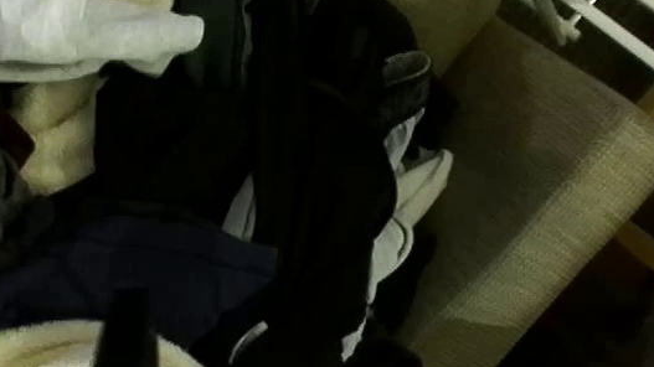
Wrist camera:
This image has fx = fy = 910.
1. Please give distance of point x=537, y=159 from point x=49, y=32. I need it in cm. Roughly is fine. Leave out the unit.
52
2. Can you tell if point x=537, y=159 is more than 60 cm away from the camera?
Yes.
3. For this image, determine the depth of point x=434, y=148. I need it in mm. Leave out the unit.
982
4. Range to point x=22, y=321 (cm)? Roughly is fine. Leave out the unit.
53
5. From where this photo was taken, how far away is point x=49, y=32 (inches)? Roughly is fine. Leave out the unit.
22
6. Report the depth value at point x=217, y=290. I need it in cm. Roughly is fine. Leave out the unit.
63
